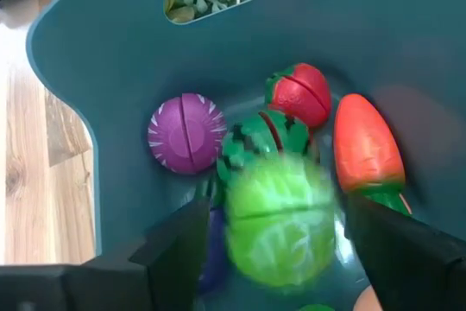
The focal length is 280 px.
1. If the image were rotated by four quarter turns, would the orange carrot sit on the right or left?
Right
2. From the camera's view, a person staring at the orange carrot hears 'look at the blurred light-green ball'. Which way do they turn, left or right?
Left
3. Were the two exactly the same model, which would appear tinier in this gripper's view, the red strawberry located at 301,91 or the blurred light-green ball?
The red strawberry
4. Should the photographer's focus distance for the blurred light-green ball be set nearer or farther compared with that for the orange carrot?
Nearer
